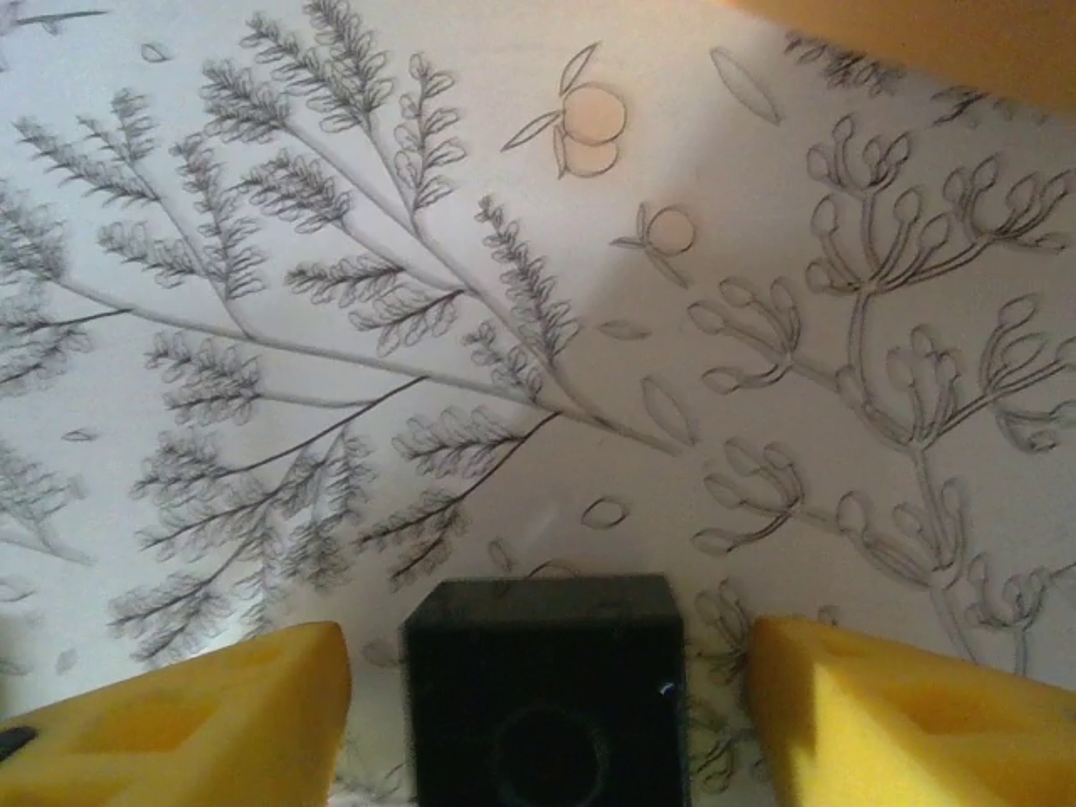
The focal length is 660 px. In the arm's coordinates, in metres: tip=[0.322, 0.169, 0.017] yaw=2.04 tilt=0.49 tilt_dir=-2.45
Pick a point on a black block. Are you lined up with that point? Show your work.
Black block: pixel (547, 685)
Spot straight below the gripper: (551, 653)
Error right in the image ≈ 0.001 m
Error up in the image ≈ 0.003 m
Image right, in the arm's axes = (cos(yaw), sin(yaw)) = (cos(2.04), sin(2.04)) = (-0.452, 0.892)
Image up, in the arm's axes = (-sin(yaw), cos(yaw)) = (-0.892, -0.452)
Move = error right × image right + error up × image up = 0.001 × (-0.452, 0.892) + 0.003 × (-0.892, -0.452) = (-0.003, 0.000) m
Goal = tip + move = (0.322, 0.169) + (-0.003, 0.000) = (0.319, 0.169) m
Length of the move = √((-0.003)² + 0.000²) = 0.003 m
Lined up (within 0.02 m)? 0.003 < 0.02, so yes
